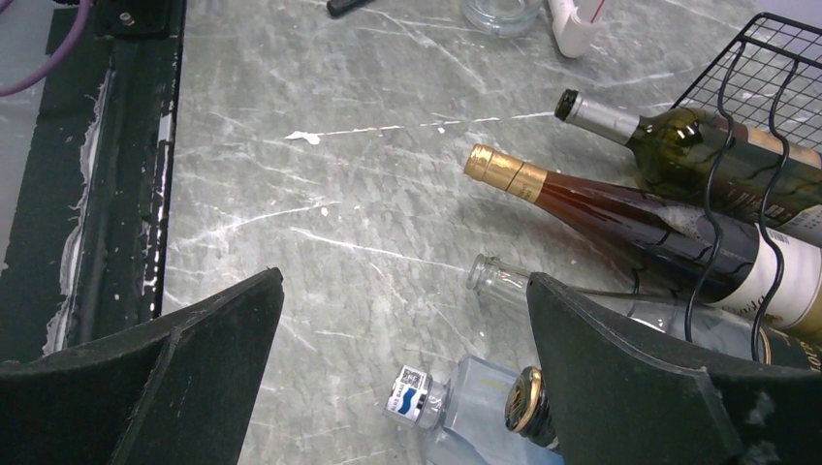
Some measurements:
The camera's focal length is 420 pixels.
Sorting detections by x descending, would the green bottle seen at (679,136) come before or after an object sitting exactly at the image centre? Before.
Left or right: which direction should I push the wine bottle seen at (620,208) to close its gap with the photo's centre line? Left.
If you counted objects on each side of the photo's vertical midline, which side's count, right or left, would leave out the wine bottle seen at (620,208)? Left.
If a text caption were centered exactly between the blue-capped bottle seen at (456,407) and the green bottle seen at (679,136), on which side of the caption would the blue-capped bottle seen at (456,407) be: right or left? Left.
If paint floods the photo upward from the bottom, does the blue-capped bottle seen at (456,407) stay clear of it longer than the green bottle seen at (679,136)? No.
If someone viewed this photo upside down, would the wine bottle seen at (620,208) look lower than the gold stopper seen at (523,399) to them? Yes.
